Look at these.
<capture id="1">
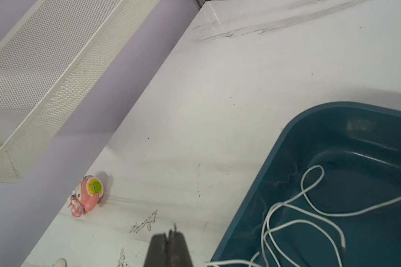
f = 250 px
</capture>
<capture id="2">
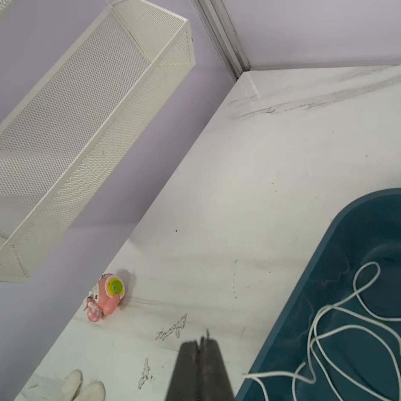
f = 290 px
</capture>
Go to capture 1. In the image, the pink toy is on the left.
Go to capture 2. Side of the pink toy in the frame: left.
